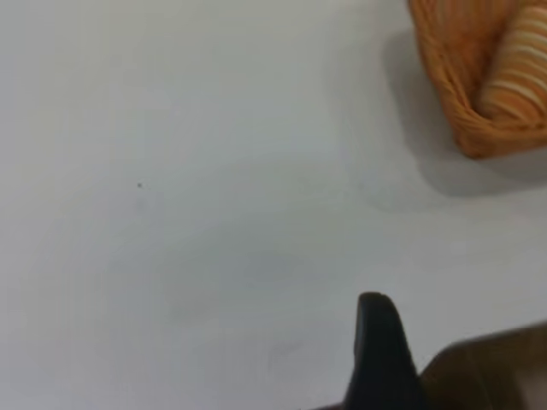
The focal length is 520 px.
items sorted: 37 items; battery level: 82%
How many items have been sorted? 37 items have been sorted.
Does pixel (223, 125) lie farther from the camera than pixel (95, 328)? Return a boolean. true
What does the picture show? A pale surface seen from above, with a striped, bread-like item in a woven basket at the top right and dark, blurry shapes at the bottom right.
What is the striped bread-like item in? It is in a woven basket.
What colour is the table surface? The surface is a pale greyish white.
